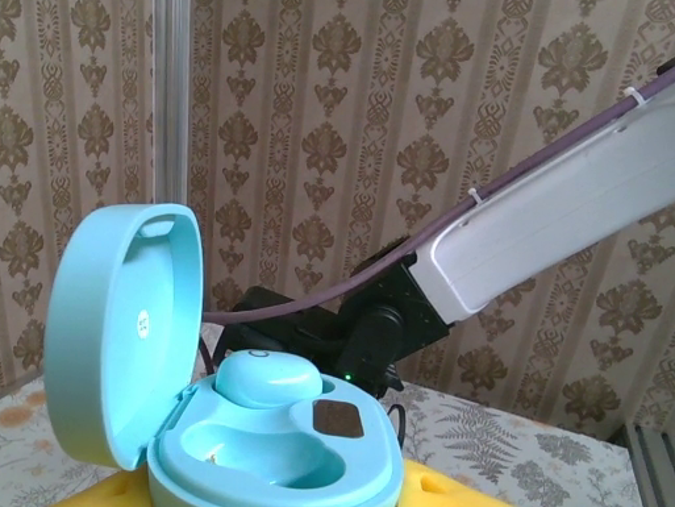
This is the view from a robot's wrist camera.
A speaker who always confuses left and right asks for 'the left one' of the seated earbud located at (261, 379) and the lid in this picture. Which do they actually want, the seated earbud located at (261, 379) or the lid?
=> The seated earbud
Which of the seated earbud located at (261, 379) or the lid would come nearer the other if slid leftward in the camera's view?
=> The seated earbud
